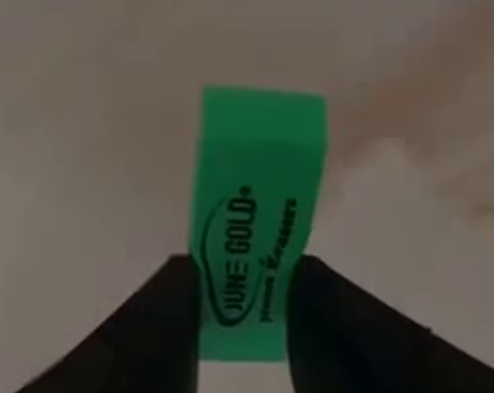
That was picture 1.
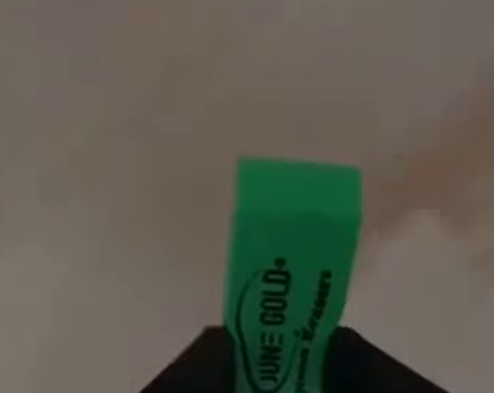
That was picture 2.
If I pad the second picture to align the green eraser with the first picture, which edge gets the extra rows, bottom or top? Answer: Bottom.
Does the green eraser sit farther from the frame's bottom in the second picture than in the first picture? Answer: No.
